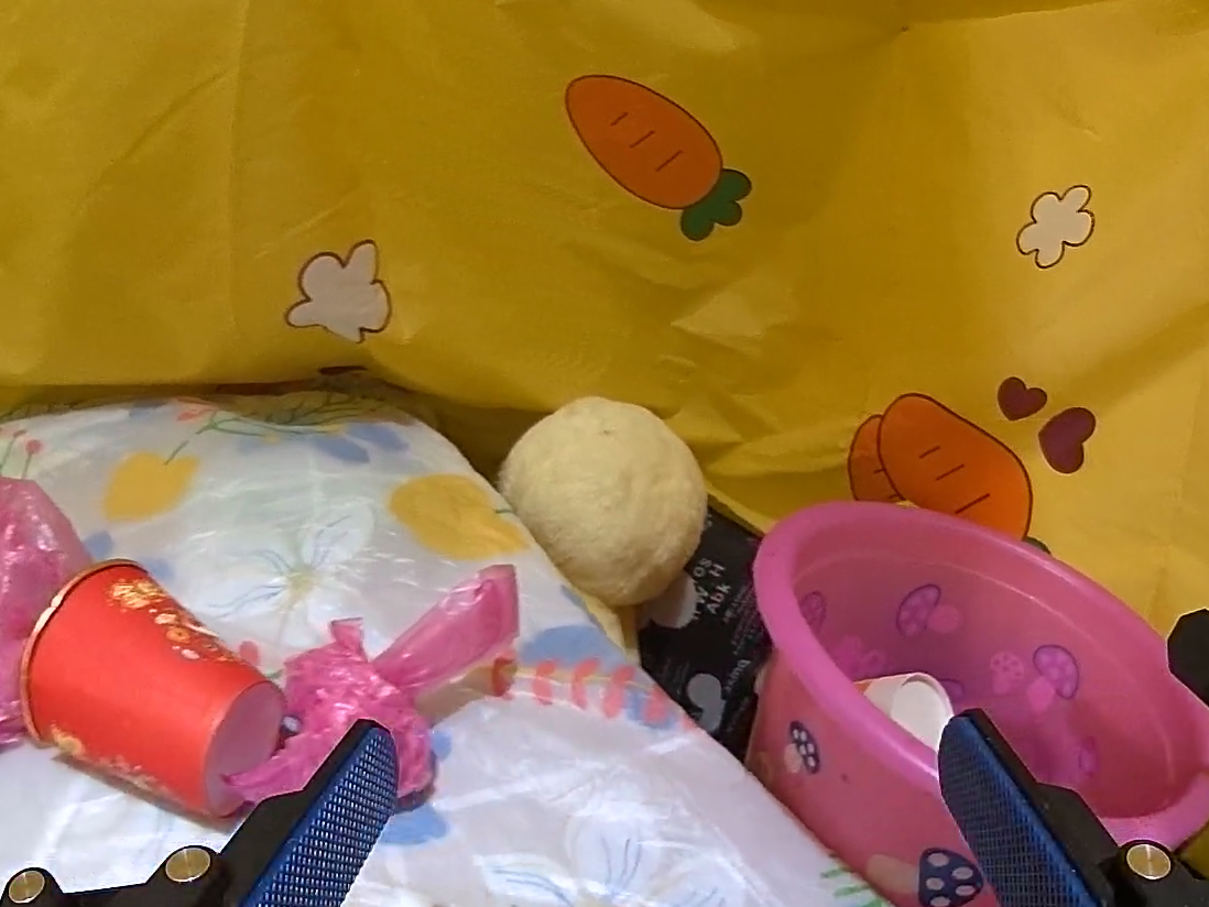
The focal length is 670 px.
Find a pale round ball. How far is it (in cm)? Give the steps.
Position in the image: (612, 496)
Opposite edges: (550, 413), (675, 577)
Apparent size = √((675 − 550)² + (577 − 413)²) = 206 px
True size ≈ 13.6 cm
Distance = focal length × true size / apparent size = 670 × 13.6 / 206 = 44.2 cm
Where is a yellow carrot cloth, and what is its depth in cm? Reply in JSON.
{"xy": [191, 109], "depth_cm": 20.5}
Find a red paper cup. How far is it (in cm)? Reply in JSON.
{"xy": [123, 685], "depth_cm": 15.3}
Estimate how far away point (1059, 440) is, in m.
0.425
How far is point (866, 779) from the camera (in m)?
0.216
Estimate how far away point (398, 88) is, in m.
0.288
